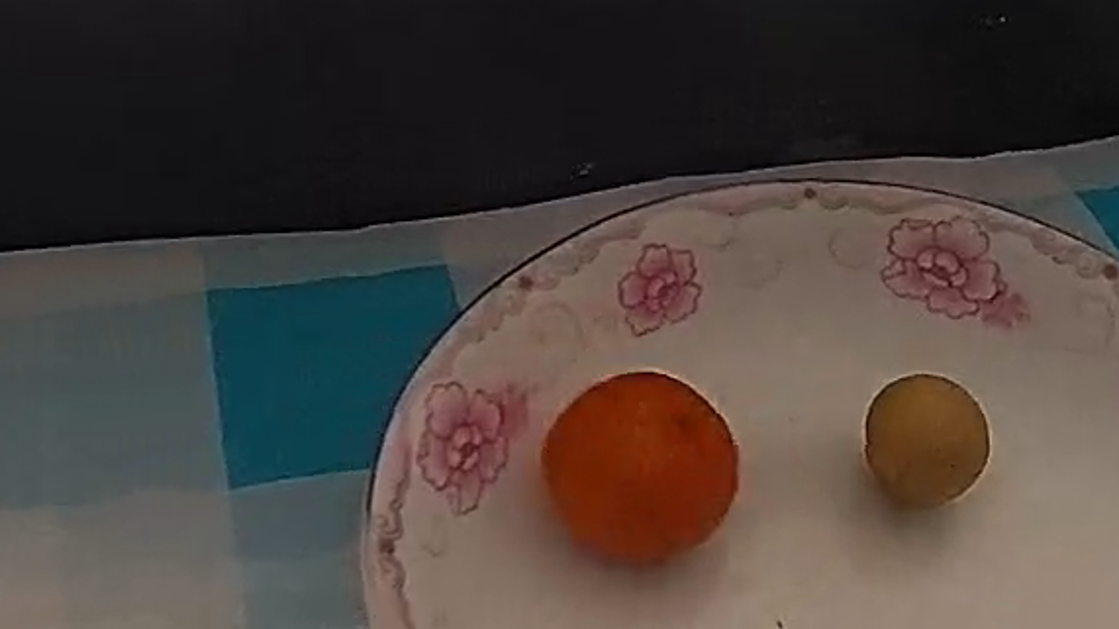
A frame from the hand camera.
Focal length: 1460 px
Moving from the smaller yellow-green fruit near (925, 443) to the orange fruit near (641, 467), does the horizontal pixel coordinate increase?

no

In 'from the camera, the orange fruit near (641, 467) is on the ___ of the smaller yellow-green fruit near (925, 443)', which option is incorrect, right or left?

right

